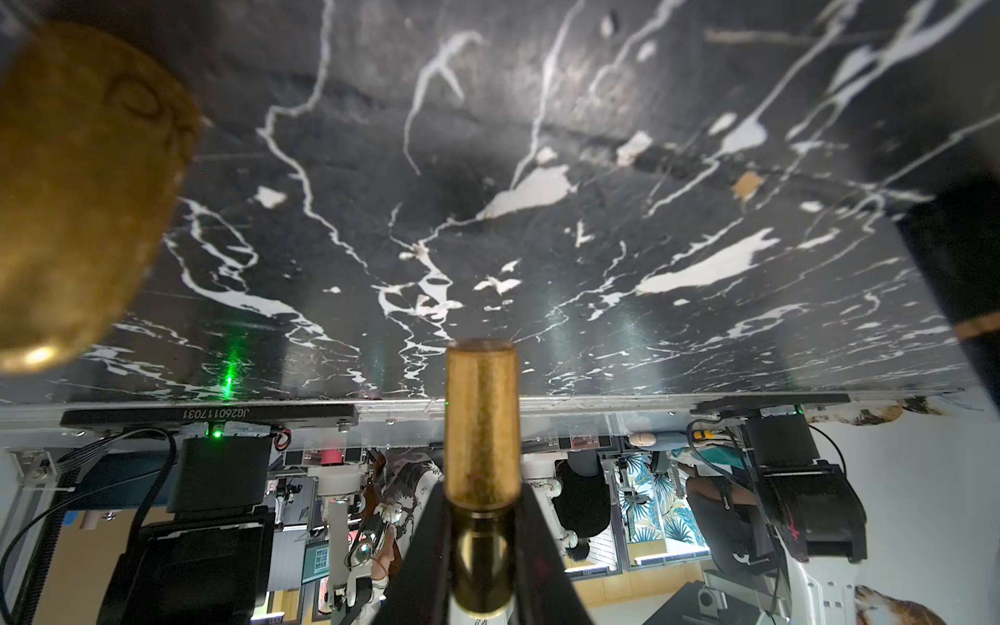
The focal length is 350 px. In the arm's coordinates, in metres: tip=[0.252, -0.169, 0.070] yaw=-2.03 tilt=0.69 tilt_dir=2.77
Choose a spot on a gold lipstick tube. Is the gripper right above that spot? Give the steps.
Gold lipstick tube: at (482, 428)
Going straight down, the gripper lands at: (476, 292)
Offset right in the image ≈ -0.001 m
Offset up in the image ≈ 0.029 m, after correcting for the viewing angle (in raw pixels, the point is below the landing spot)
Image right, in the arm's axes = (cos(yaw), sin(yaw)) = (cos(-2.03), sin(-2.03)) = (-0.443, -0.896)
Image up, in the arm's axes = (-sin(yaw), cos(yaw)) = (0.896, -0.443)
Move = offset right × image right + offset up × image up = -0.001 × (-0.443, -0.896) + 0.029 × (0.896, -0.443) = (0.026, -0.012) m
Target = tip + move = (0.252, -0.169) + (0.026, -0.012) = (0.278, -0.181) m
Distance to move = √(0.026² + (-0.012)²) = 0.029 m
Lined up (within 0.02 m)? 0.029 ≥ 0.02, so no
